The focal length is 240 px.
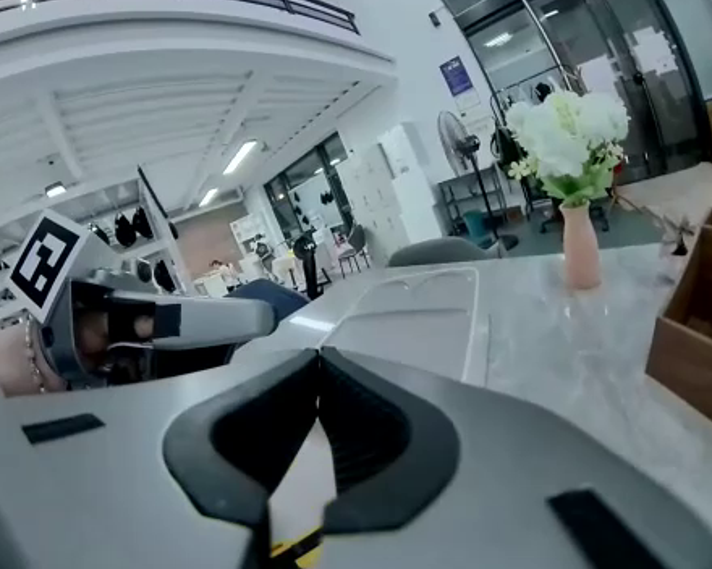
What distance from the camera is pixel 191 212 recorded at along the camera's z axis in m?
4.086

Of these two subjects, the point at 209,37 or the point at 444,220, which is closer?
the point at 209,37

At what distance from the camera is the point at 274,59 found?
1.392 meters

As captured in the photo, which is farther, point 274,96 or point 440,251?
point 274,96

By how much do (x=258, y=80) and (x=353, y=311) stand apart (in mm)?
2650

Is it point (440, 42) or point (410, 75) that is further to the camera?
point (410, 75)

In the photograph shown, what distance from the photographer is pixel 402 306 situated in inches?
14.36

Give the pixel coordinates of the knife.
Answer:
[296,552]

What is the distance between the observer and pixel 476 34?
193.8 cm

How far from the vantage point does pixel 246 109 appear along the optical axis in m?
2.114

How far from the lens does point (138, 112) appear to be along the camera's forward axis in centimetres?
142.0

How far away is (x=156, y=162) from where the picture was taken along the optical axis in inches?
98.36

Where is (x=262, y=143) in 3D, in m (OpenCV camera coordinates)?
(-1.389, -2.103, 3.060)

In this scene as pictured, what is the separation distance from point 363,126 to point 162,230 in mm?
3354

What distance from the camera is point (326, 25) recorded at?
1.592 metres

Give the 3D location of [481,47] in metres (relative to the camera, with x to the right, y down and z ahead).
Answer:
(1.739, -2.829, 2.019)

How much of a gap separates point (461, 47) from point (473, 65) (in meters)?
0.276

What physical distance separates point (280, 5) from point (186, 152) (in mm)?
2478
